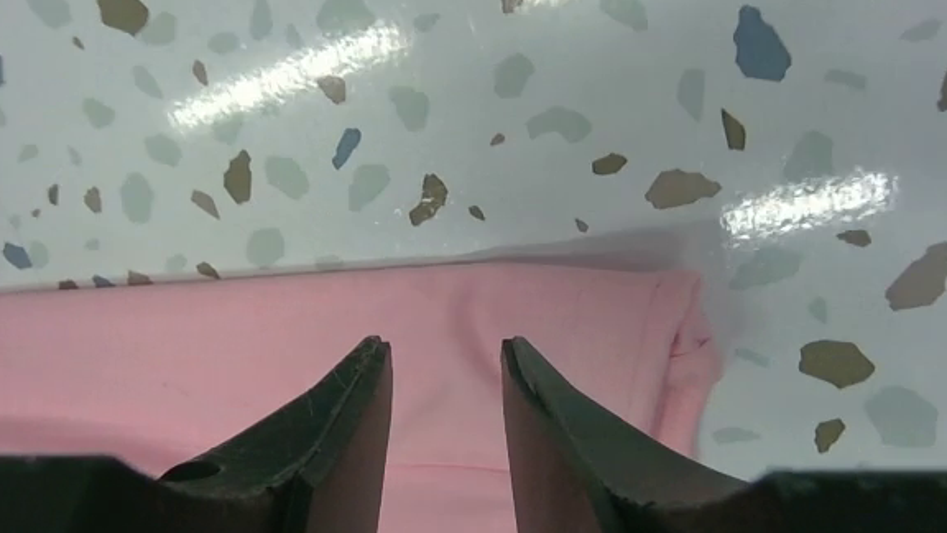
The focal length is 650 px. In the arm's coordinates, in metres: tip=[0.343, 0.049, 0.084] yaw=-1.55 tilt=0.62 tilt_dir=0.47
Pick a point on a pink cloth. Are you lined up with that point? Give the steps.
Pink cloth: at (147, 377)
Where the gripper would land, going straight down: (513, 257)
Offset right in the picture ≈ -0.162 m
Offset up in the picture ≈ -0.070 m
Picture right, in the arm's axes = (cos(yaw), sin(yaw)) = (cos(-1.55), sin(-1.55)) = (0.021, -1.000)
Picture up, in the arm's axes = (-sin(yaw), cos(yaw)) = (1.000, 0.021)
Move = offset right × picture right + offset up × picture up = -0.162 × (0.021, -1.000) + (-0.070) × (1.000, 0.021) = (-0.073, 0.161) m
New position = tip + move = (0.343, 0.049) + (-0.073, 0.161) = (0.270, 0.210) m
Length of the move = √((-0.073)² + 0.161²) = 0.177 m
Lined up (within 0.02 m)? 0.177 ≥ 0.02, so no
